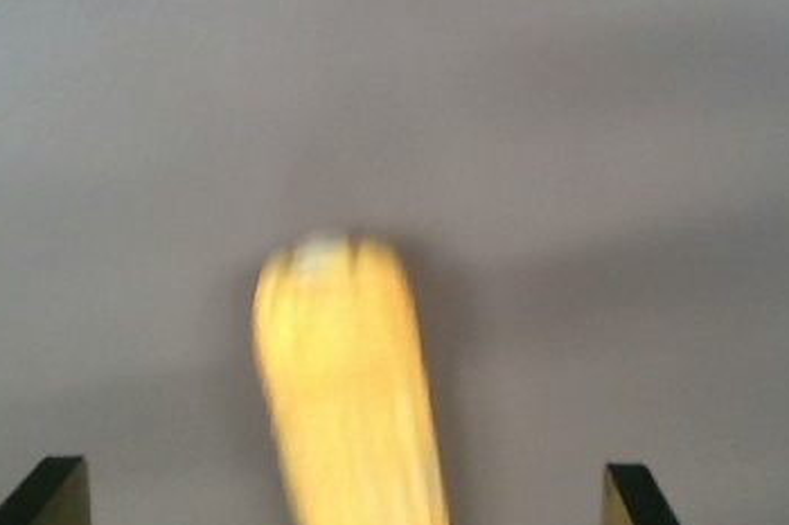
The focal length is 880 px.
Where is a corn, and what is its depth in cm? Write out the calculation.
Location: (357, 465)
Opposite edges: (285, 485), (441, 459)
Apparent span = √((441 - 285)² + (485 - 459)²) = 158 px
Physical span ≈ 5.1 cm
Depth = focal length × physical span / apparent span = 880 × 5.1 / 158 = 28.4 cm
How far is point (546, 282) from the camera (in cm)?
30.1
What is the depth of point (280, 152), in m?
0.295
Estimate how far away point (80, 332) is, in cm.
30.7
